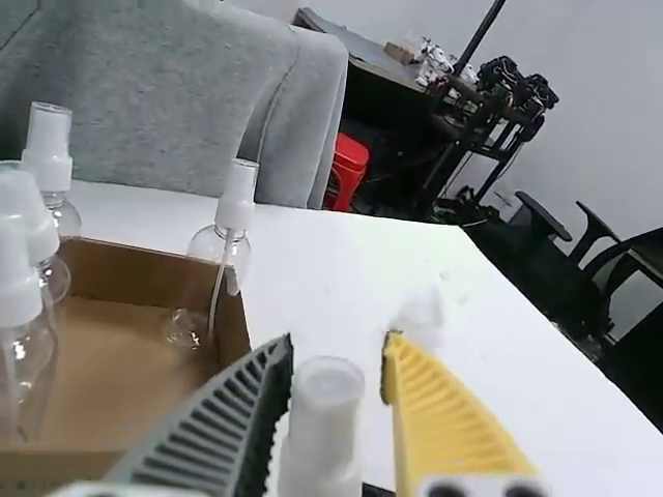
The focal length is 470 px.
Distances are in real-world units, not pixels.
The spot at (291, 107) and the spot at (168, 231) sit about 8 inches from each other.
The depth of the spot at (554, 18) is 96 inches.
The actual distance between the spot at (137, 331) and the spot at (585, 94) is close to 98 inches.
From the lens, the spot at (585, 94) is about 90 inches away.
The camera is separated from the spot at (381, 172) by 84 inches.
